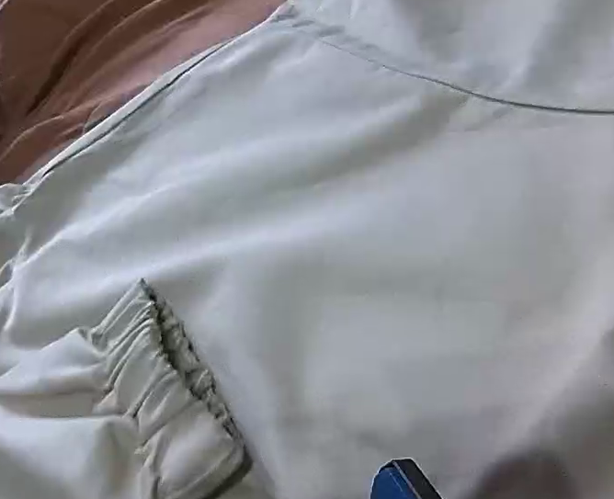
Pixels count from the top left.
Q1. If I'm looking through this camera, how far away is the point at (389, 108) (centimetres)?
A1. 26.8 centimetres

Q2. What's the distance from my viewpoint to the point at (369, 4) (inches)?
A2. 12.7 inches

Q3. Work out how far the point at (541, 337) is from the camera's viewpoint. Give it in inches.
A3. 6.8 inches

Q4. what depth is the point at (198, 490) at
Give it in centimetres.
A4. 18.9 centimetres

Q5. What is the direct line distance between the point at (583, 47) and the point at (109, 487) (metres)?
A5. 0.281 metres

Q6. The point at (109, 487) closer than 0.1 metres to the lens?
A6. Nope

